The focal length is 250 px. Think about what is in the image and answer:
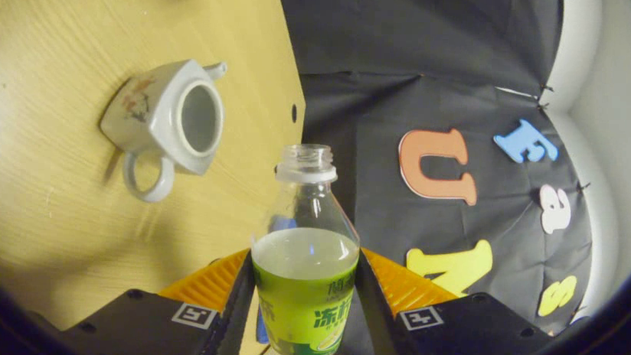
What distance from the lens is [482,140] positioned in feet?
2.49

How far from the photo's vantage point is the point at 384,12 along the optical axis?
2.955ft

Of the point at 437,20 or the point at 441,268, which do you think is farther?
the point at 437,20

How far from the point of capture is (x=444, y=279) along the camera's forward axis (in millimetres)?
621

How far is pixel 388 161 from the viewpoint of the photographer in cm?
76.2

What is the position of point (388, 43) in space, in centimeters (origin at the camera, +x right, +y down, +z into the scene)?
(31.5, -62.7, 89.1)

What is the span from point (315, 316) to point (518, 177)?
3.099 feet

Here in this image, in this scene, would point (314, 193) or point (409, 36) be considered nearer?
point (314, 193)

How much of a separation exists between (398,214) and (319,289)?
66.1 cm

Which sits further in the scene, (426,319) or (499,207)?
(499,207)

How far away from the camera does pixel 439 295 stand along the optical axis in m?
0.09

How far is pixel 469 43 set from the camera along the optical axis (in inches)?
34.88

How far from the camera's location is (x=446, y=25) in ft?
2.94

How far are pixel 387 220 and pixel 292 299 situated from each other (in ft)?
2.13

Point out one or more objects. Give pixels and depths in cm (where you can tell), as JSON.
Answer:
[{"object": "white teapot", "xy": [164, 120]}, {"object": "worktop", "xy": [70, 16]}, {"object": "bottle", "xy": [305, 261], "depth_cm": 11.5}]

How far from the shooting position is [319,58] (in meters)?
0.90

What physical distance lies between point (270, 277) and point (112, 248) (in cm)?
10.1

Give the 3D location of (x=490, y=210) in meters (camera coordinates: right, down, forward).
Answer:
(0.575, 0.130, 0.681)
